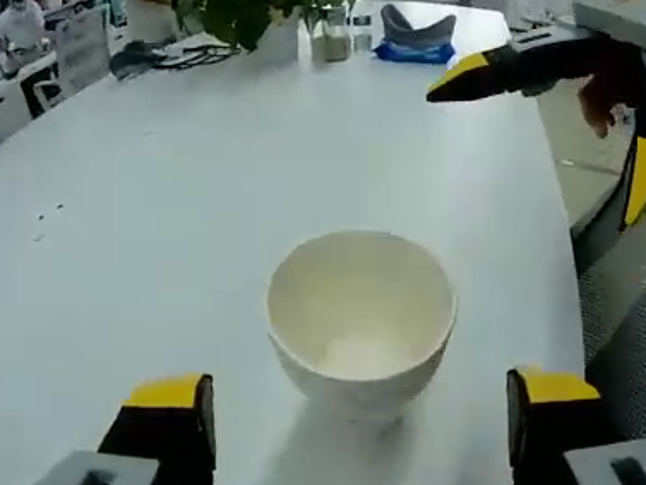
Q: How far back from the lens is point (580,191)?
A: roughly 1589 mm
Q: How much depth separates point (434,446) from point (95,180)?
A: roughly 256 mm
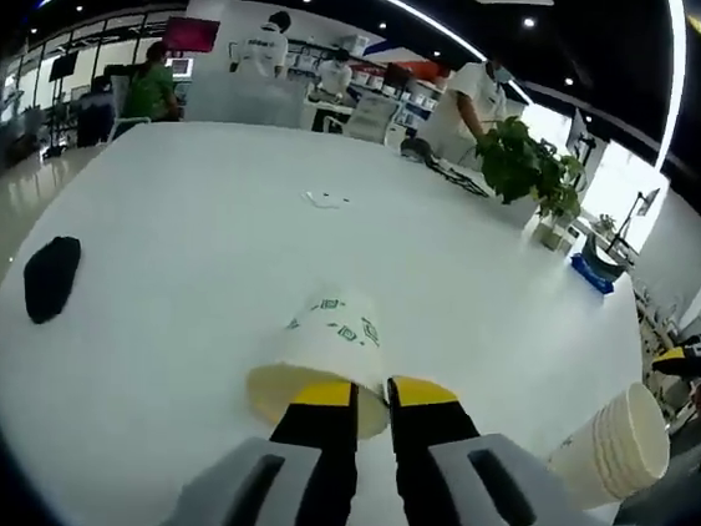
Q: How far back from the lens is point (519,198)?
A: roughly 637 mm
Q: How much depth separates point (476,390) from point (431,86)?
A: roughly 4554 mm
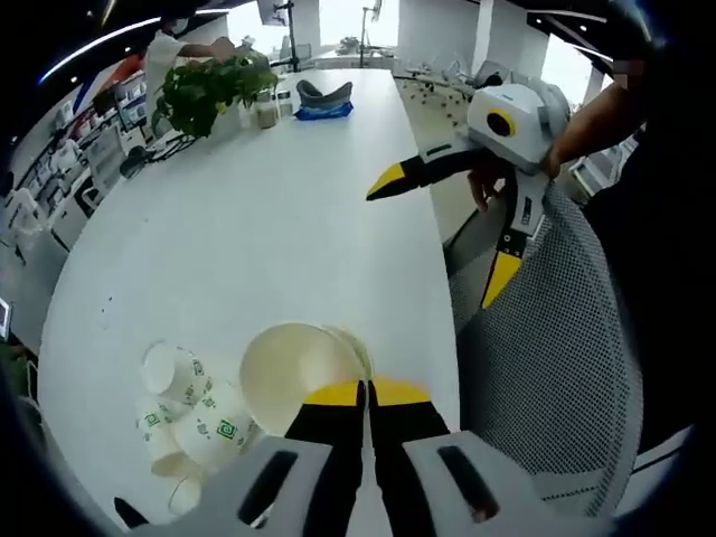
Q: How far back from the lens is point (285,316)?
A: roughly 265 mm
Q: How much depth separates point (392,175) from point (461,82)?
A: roughly 2426 mm
